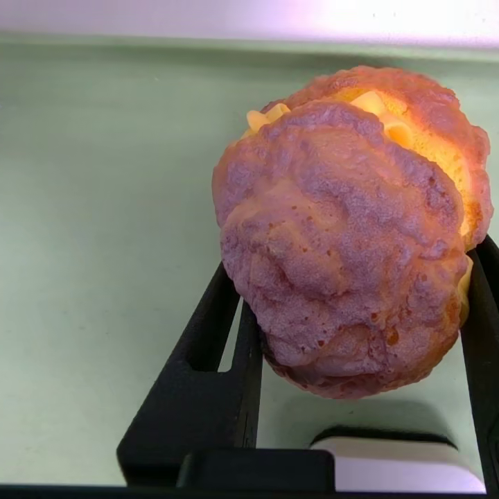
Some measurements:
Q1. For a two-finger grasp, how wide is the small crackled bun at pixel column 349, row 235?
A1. 67 mm.

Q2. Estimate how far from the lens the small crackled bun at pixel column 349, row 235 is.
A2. 95 mm.

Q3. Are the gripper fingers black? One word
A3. Yes

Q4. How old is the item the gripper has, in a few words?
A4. can't tell from a photo

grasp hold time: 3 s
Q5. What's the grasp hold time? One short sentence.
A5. The grasp hold time is 3 s.

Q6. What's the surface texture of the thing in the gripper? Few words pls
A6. bumpy and crackled

